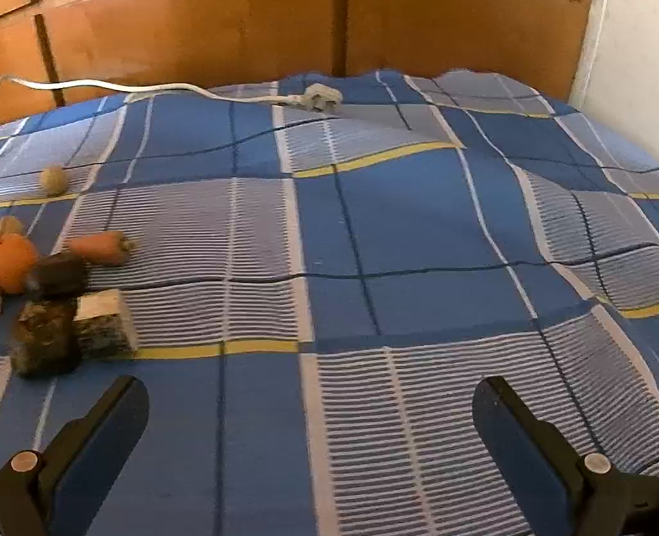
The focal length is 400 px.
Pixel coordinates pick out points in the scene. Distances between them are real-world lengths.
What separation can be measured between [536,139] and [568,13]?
0.931 ft

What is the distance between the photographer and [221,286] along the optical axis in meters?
0.218

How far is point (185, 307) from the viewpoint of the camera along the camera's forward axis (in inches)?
8.14

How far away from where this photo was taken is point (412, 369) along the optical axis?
7.29 inches

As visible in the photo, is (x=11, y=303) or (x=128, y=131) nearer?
(x=11, y=303)

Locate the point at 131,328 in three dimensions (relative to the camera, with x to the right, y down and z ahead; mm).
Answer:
(-100, 31, 181)

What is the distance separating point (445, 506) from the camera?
0.438ft

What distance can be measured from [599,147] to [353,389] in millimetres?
421

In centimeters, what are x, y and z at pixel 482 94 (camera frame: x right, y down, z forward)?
(20.0, -22.2, 44.9)

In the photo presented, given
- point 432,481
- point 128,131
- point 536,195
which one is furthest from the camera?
point 128,131

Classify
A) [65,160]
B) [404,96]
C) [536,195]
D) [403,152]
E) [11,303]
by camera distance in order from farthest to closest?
[404,96] → [65,160] → [403,152] → [536,195] → [11,303]

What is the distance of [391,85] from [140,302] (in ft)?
1.271

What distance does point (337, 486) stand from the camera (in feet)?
0.464

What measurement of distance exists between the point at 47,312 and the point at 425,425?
0.193 m

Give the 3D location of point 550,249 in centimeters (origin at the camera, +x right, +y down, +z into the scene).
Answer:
(15.9, -1.3, 25.1)

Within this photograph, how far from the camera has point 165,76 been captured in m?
0.432

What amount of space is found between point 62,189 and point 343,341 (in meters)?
0.272

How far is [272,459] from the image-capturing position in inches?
5.88

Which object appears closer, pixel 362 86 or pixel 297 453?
pixel 297 453

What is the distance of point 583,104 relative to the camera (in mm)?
504

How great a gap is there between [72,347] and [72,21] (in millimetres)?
444

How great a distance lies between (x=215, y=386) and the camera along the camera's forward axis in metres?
0.174

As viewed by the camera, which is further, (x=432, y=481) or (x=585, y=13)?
(x=585, y=13)
